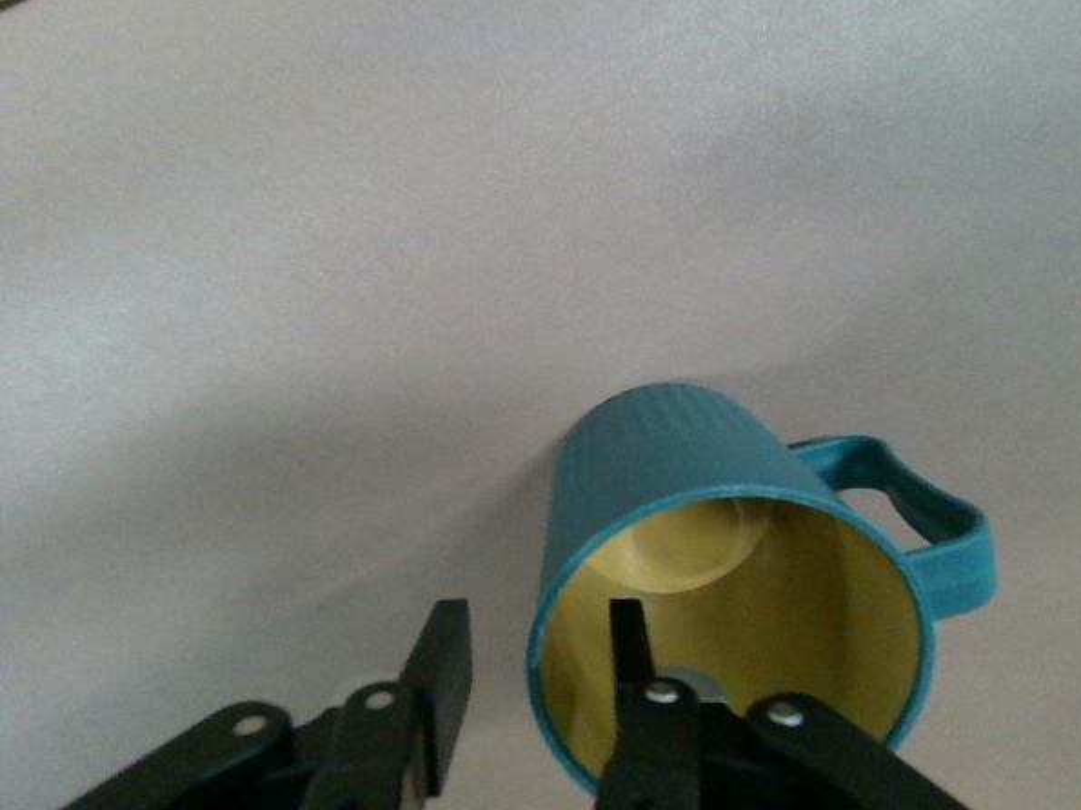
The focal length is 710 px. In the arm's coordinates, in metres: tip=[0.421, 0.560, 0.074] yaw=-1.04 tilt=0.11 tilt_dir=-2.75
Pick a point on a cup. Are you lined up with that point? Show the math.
Cup: at (713, 582)
Going straight down, the gripper lands at: (539, 632)
Error right in the picture ≈ 0.050 m
Error up in the picture ≈ -0.016 m (measured parallel to the ground, though from here the point appears above the landing spot)
Picture right, in the arm's axes = (cos(yaw), sin(yaw)) = (cos(-1.04), sin(-1.04)) = (0.506, -0.862)
Picture up, in the arm's axes = (-sin(yaw), cos(yaw)) = (0.862, 0.506)
Move = error right · picture right + error up · picture up = 0.050 · (0.506, -0.862) + (-0.016) · (0.862, 0.506) = (0.012, -0.051) m
Goal = tip + move = (0.421, 0.560) + (0.012, -0.051) = (0.433, 0.509) m
Distance to move = √(0.012² + (-0.051)²) = 0.052 m
Lined up (within 0.02 m)? 0.052 ≥ 0.02, so no
